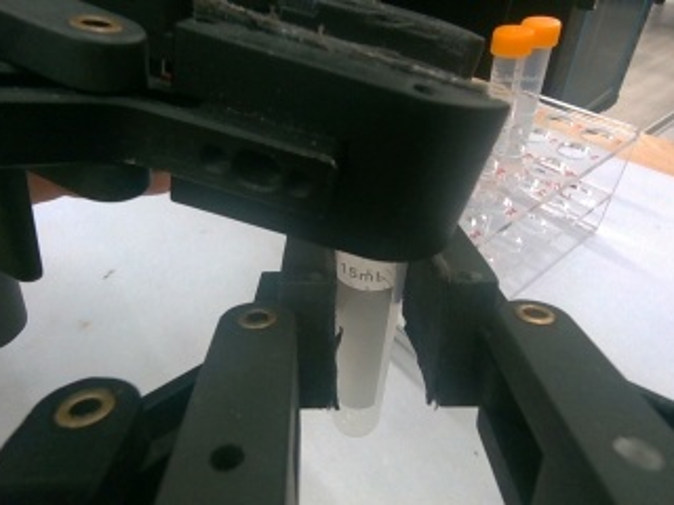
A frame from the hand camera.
In this photo, of pixel <557, 93> and pixel <148, 312>, the more distant one is pixel <557, 93>.
The estimated depth of pixel <85, 215> from the camera is 33.3 cm.
Between pixel <666, 266> and pixel <249, 350>, the one that lies farther from the camera is pixel <666, 266>.
The range from the camera to pixel <563, 356> is 7.2 cm.
In this image, the depth of pixel <293, 295> is roughly 8.7 cm.
The 3D distance between pixel <666, 266> and pixel <85, 215> comes to 38.9 cm.
